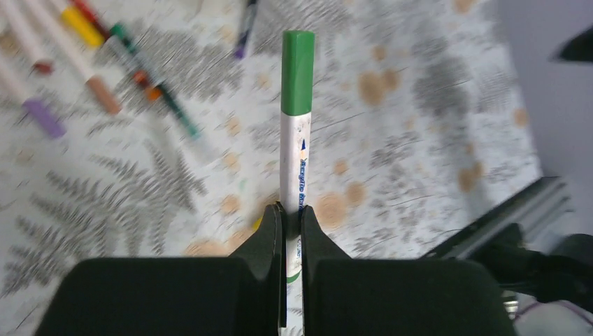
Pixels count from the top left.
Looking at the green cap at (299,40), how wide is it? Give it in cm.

1.2

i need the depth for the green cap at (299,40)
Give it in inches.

4.2

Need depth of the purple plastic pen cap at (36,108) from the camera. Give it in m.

0.221

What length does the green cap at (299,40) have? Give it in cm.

3.0

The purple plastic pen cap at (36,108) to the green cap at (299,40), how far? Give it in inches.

8.9

